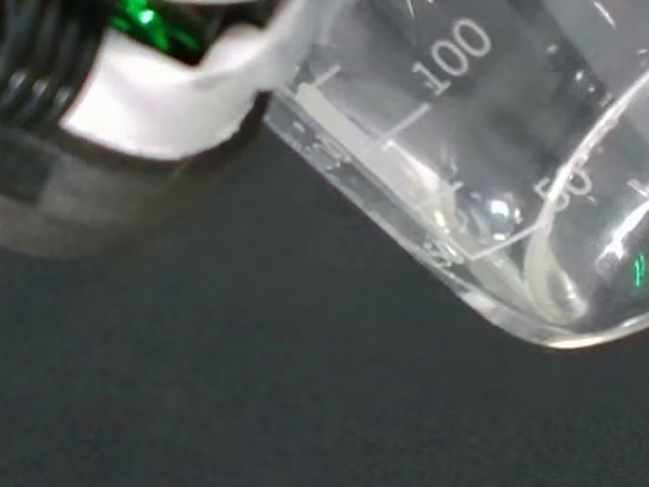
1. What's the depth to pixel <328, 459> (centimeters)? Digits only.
24
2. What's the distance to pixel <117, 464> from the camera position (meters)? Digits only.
0.24
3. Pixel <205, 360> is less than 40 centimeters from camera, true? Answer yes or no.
yes
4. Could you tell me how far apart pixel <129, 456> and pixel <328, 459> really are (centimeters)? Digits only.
4
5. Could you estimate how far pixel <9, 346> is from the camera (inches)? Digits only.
10
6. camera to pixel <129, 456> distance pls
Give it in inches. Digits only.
9
